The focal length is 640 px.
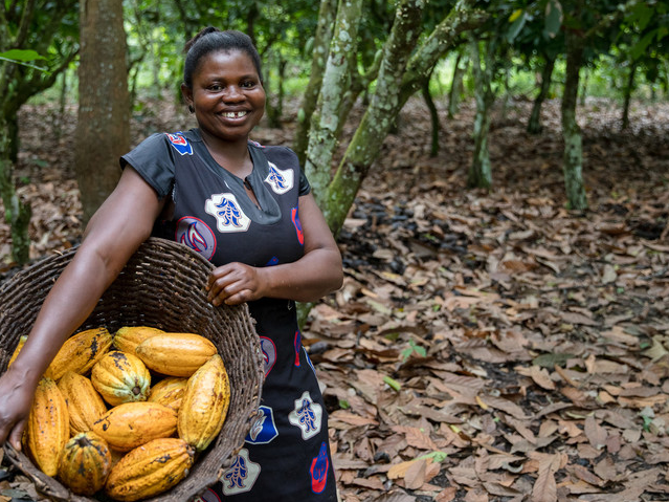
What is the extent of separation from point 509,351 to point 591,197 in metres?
3.79

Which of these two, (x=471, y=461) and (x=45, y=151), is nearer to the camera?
(x=471, y=461)

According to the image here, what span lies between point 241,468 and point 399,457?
1382 mm

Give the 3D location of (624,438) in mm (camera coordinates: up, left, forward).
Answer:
(-829, -1282, 2915)

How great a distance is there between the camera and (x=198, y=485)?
115 centimetres

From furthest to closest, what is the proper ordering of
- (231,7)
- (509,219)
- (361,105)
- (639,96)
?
1. (639,96)
2. (361,105)
3. (231,7)
4. (509,219)

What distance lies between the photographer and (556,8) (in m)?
4.03

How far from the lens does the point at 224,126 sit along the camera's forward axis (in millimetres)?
1591

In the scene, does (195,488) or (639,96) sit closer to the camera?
(195,488)

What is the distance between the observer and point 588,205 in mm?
6470

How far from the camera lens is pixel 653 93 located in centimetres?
1507

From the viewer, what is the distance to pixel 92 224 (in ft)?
4.61

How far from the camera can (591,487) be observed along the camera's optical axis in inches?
103

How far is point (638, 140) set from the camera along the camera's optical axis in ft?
31.2

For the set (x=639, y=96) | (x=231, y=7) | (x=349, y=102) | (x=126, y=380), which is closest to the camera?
(x=126, y=380)

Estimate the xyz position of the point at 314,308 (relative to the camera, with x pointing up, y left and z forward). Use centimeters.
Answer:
(-34, 12, 385)

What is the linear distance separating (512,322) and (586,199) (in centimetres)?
309

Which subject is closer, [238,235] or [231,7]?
[238,235]

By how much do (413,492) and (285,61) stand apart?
8.52 m

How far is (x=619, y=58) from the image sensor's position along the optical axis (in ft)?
29.5

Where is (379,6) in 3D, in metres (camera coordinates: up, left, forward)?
(3.07, -0.56, 8.05)

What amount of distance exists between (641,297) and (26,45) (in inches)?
189

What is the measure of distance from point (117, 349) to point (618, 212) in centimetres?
571
